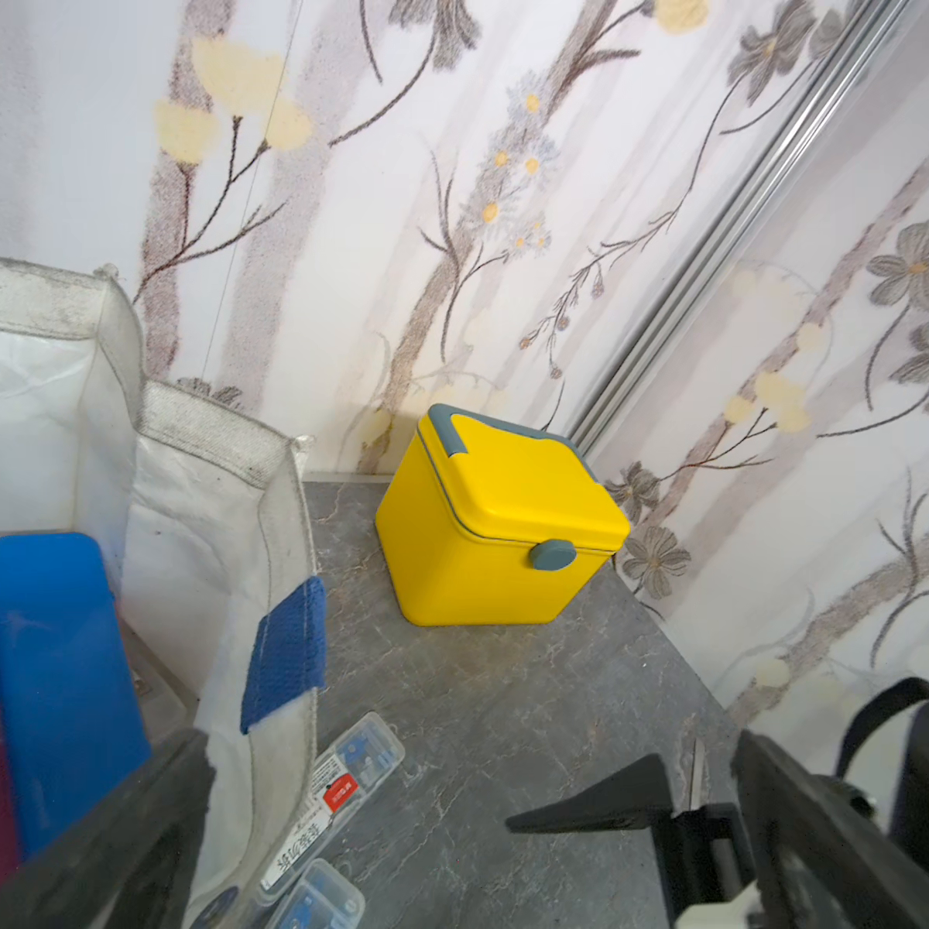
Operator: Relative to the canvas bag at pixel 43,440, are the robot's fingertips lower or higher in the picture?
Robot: Lower.
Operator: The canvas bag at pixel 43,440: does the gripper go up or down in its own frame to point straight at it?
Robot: down
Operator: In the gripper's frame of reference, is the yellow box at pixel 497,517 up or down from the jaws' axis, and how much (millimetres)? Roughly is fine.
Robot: 143 down
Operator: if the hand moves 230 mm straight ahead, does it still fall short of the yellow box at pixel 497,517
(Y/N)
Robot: Y.
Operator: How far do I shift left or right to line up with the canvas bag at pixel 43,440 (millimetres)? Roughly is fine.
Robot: 214 to the left
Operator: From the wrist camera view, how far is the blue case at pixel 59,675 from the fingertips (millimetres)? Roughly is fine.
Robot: 244
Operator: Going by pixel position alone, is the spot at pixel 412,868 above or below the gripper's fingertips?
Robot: Below.
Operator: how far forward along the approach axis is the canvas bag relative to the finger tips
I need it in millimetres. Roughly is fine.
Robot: 174
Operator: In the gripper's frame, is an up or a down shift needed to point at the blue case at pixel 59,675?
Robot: down
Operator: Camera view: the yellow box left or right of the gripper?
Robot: right
